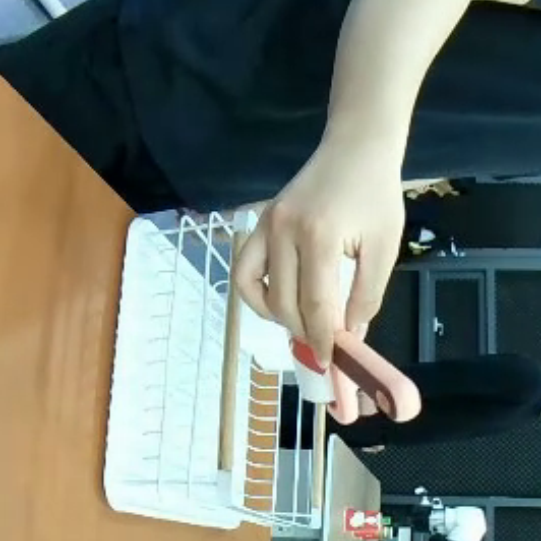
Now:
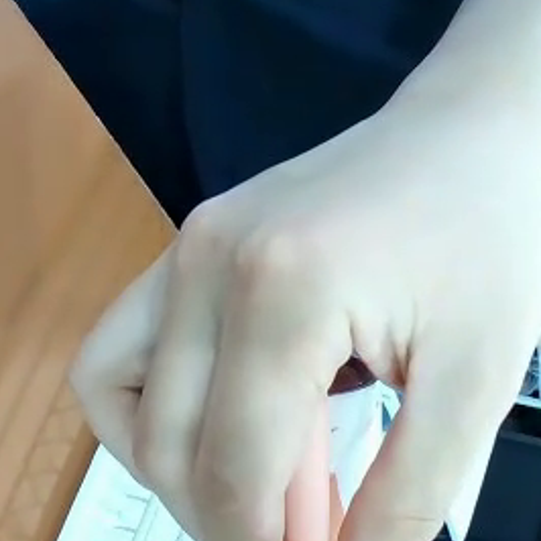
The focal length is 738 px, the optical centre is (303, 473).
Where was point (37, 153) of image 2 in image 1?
[41, 175]
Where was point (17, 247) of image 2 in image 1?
[45, 242]
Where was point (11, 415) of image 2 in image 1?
[67, 355]
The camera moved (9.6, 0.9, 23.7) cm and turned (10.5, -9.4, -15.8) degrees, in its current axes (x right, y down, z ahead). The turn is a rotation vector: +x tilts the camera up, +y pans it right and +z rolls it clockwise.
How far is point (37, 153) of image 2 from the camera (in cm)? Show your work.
Same point in image 1: (41, 175)
Lens distortion: too large to triangulate
Estimated depth ≈ 39.3 cm
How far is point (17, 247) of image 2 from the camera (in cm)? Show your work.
Same point in image 1: (45, 242)
Lens distortion: too large to triangulate
Estimated depth ≈ 40.1 cm
